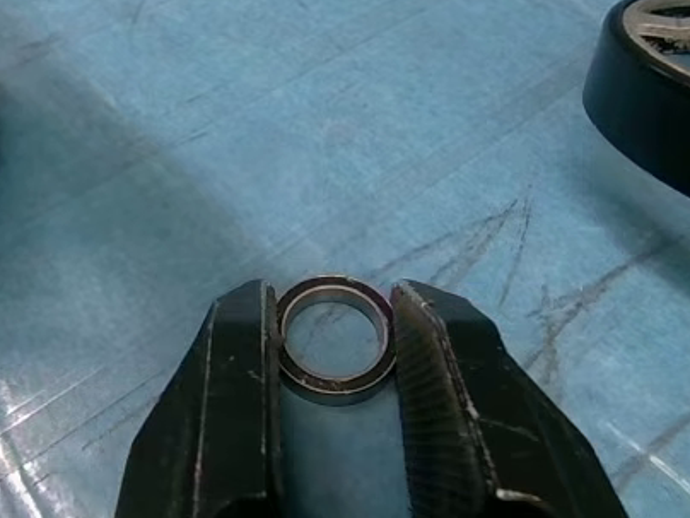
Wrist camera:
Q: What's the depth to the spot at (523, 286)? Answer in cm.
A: 11.7 cm
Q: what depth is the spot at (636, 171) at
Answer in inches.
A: 5.3 in
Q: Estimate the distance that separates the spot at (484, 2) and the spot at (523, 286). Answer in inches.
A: 3.2 in
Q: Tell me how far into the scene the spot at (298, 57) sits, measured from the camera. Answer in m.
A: 0.146 m
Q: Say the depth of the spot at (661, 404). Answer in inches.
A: 4.2 in
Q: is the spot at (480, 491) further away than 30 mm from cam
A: yes
